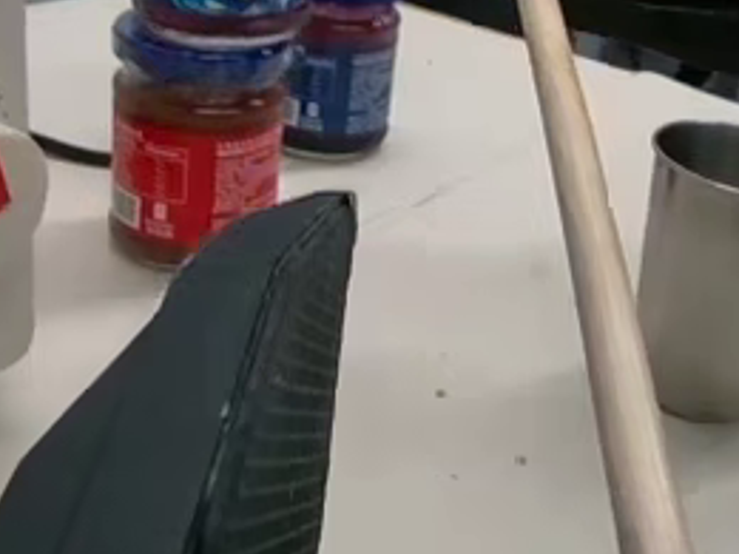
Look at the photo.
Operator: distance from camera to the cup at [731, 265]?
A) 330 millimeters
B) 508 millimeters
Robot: A) 330 millimeters
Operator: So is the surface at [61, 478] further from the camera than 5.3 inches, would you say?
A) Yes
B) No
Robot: B) No
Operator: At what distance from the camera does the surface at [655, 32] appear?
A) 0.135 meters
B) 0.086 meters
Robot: A) 0.135 meters
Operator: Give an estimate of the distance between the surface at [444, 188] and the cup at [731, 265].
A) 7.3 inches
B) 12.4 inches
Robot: A) 7.3 inches
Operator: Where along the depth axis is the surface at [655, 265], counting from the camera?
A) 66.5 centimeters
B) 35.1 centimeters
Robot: B) 35.1 centimeters
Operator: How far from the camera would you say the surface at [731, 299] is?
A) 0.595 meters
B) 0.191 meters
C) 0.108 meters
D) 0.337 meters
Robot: D) 0.337 meters
